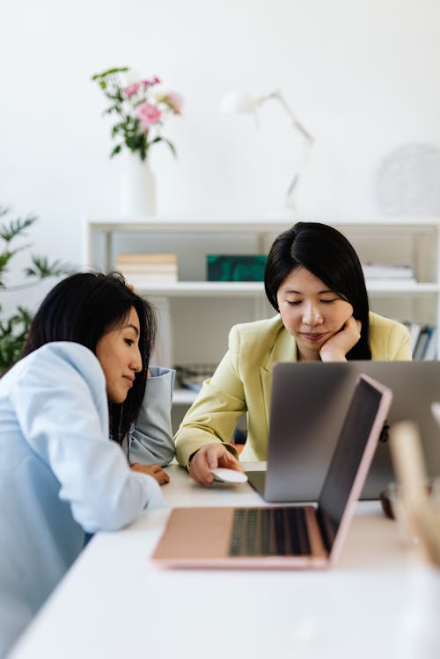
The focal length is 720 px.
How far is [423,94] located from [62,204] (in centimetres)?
161

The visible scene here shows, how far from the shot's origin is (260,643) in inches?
26.4

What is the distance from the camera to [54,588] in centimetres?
112

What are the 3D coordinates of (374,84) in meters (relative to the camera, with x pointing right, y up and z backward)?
(0.65, 1.04, -3.05)

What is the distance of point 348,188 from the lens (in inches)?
121

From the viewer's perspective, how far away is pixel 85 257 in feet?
8.97

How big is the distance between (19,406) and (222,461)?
0.43m

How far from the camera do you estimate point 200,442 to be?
1.43 m

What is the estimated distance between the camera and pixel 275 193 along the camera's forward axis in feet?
10.0

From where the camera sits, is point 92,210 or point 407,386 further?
point 92,210

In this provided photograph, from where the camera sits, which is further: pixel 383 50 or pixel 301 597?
pixel 383 50

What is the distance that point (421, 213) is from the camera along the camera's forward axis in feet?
10.0

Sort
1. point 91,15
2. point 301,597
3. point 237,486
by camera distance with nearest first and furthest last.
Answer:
point 301,597
point 237,486
point 91,15

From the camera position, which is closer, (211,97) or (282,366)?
(282,366)

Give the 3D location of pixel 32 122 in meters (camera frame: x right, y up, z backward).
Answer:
(-0.80, 0.88, -3.06)

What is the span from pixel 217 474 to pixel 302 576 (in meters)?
0.41

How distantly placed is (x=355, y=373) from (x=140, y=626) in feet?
1.65

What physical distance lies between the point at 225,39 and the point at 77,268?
115 cm

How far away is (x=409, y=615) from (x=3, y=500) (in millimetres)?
640

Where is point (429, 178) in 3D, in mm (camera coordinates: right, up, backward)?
(884, 638, -3041)

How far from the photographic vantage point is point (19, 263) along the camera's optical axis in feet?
10.1

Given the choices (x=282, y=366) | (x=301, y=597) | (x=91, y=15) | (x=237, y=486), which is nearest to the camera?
(x=301, y=597)

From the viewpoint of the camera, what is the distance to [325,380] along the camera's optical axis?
1.06 meters
